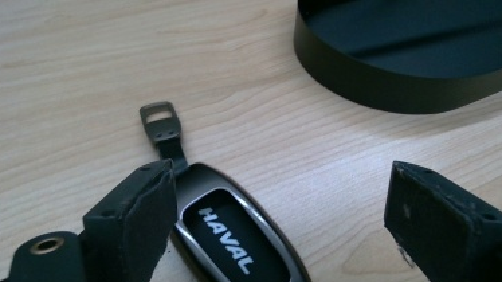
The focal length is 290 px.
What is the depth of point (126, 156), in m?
0.170
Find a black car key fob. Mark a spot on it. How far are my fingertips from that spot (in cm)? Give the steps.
Where the fingertips would meet: pixel (278, 180), depth ≈ 11.4 cm
Black car key fob: pixel (236, 250), depth ≈ 12.3 cm
Forward = object depth - fingertip depth = 12.3 - 11.4 = 0.9 cm
Right of the fingertips ≈ -1.7 cm
Down from the fingertips ≈ 3.0 cm
Distance = sqrt(forward^2 + right^2 + down^2) = sqrt(0.9^2 + (-1.7)^2 + 3.0^2) = 3.6 cm
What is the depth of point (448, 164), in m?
0.167
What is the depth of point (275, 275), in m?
0.117
